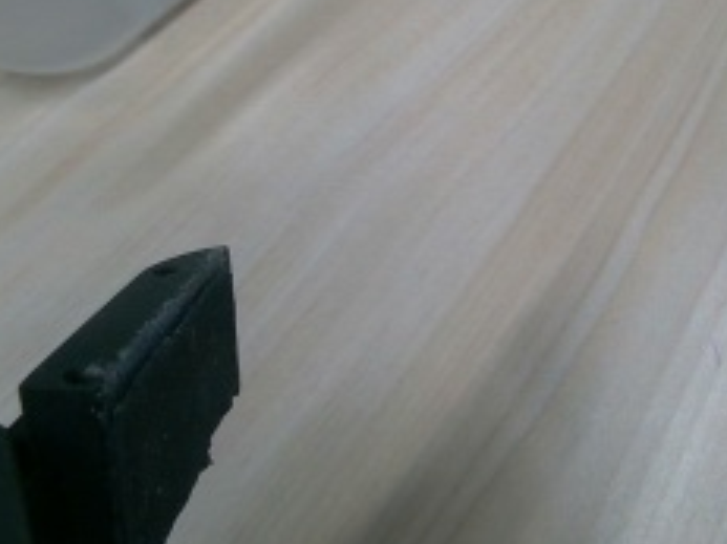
estimated depth of the spot at pixel (14, 199): 15.2 centimetres.
the spot at pixel (675, 322) → the spot at pixel (631, 523) length: 4.6 centimetres.
point-to-point distance the spot at pixel (99, 130)–the spot at pixel (14, 199): 2.3 centimetres.
